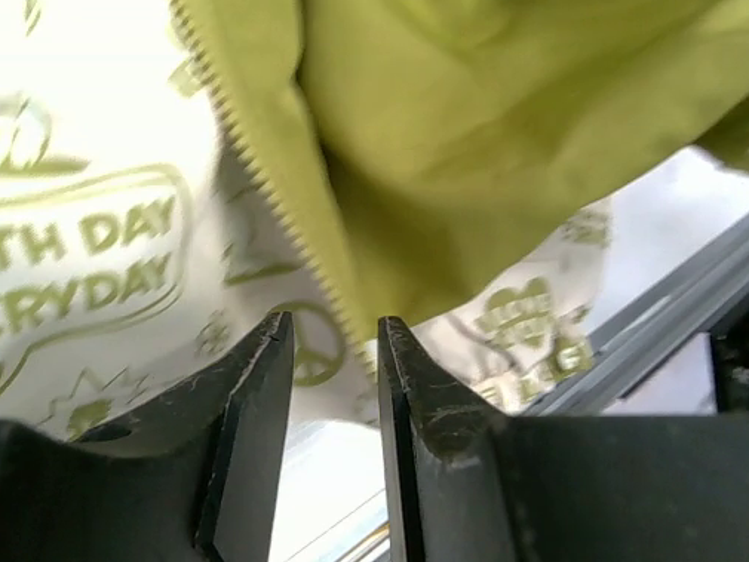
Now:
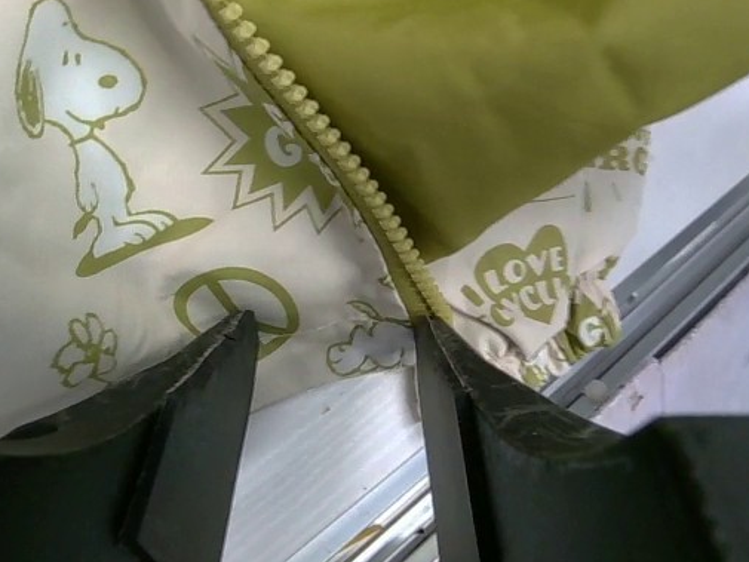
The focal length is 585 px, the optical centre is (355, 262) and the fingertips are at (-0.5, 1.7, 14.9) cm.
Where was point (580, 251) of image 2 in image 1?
[560, 299]
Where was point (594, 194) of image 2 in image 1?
[570, 260]
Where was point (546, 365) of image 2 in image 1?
[537, 381]
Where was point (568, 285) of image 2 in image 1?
[552, 323]
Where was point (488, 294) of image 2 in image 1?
[494, 325]
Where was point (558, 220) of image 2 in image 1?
[544, 275]
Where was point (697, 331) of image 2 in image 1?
[654, 379]
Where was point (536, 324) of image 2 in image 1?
[528, 349]
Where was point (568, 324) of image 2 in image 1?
[553, 351]
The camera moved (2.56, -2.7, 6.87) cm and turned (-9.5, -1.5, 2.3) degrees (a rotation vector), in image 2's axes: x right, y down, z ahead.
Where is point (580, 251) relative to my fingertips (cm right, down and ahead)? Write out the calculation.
In image 1: (560, 299)
Lens distortion: small
Without the rotation = (560, 299) rotated by (9.5, 1.5, -2.3) degrees = (578, 193)
Parallax in y = 193 - 251 = -58 px
Pixels from centre = 193 - 262 = -69 px
Depth = (focal length * move down - pixels from centre * move ahead) / parallax = (585 * (-2.7) - (-69) * 6.87) / (-58) = (-1579.5 - (-474.03)) / (-58) = -1105.47 / (-58) = 19.1 cm
Right of the camera = (x - centre x) * depth / focal length = (580 - 355) * 19.1 / 585 = 7.3 cm
Down from the camera = (y - centre y) * depth / focal length = (251 - 262) * 19.1 / 585 = -0.4 cm
Offset = (right, down, depth) - fingertips = (7.3, -0.4, 19.1) - (-0.5, 1.7, 14.9) = (7.8, -2.1, 4.2) cm
Would closing now pinch that exact spot? no
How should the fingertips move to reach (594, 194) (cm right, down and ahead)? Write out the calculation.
In image 1: (570, 260)
Lens distortion: small
Without the rotation = (570, 260) rotated by (9.5, 1.5, -2.3) degrees = (589, 152)
Parallax in y = 152 - 194 = -42 px
Pixels from centre = 152 - 262 = -110 px
Depth = (focal length * move down - pixels from centre * move ahead) / parallax = (585 * (-2.7) - (-110) * 6.87) / (-42) = (-1579.5 - (-755.7)) / (-42) = -823.8 / (-42) = 19.6 cm
Right of the camera = (x - centre x) * depth / focal length = (594 - 355) * 19.6 / 585 = 8.0 cm
Down from the camera = (y - centre y) * depth / focal length = (194 - 262) * 19.6 / 585 = -2.3 cm
Offset = (right, down, depth) - fingertips = (8.0, -2.3, 19.6) - (-0.5, 1.7, 14.9) = (8.5, -4.0, 4.7) cm
Would closing now pinch that exact spot? no
